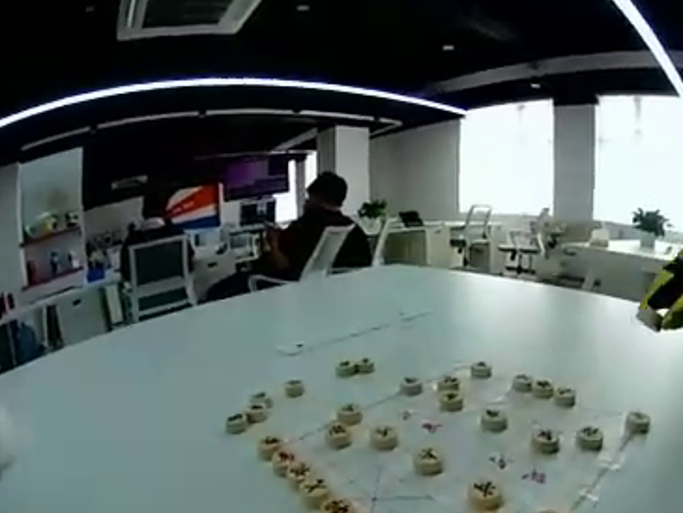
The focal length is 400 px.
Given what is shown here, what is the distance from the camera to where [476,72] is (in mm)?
4202

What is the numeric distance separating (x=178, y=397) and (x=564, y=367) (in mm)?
530

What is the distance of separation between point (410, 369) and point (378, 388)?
67 mm

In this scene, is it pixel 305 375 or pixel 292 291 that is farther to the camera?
pixel 292 291

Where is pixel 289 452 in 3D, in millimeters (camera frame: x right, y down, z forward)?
(-56, 174, 332)

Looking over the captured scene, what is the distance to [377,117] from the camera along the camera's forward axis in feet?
20.18

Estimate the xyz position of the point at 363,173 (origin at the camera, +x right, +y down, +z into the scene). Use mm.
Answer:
(325, -1430, 6688)

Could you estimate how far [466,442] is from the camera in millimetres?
315

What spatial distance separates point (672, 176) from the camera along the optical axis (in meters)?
3.21

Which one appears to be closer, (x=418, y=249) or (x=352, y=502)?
(x=352, y=502)

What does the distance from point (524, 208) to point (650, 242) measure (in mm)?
2414

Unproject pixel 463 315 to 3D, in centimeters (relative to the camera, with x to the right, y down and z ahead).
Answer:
(23.3, 11.1, 72.3)

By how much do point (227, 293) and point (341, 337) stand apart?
5.819 ft

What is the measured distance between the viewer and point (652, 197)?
342.8cm

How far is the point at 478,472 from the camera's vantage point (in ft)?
0.88

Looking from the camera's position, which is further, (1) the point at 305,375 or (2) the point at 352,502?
(1) the point at 305,375

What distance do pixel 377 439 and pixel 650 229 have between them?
10.530 ft

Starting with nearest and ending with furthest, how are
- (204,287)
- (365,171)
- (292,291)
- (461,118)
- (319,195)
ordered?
(292,291) → (319,195) → (204,287) → (461,118) → (365,171)

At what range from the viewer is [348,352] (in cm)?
58.7

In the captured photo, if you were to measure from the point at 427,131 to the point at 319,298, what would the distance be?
18.781 feet

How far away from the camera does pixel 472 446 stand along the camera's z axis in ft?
1.00

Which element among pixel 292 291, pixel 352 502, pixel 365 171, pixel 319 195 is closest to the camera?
pixel 352 502

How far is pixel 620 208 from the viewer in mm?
3751
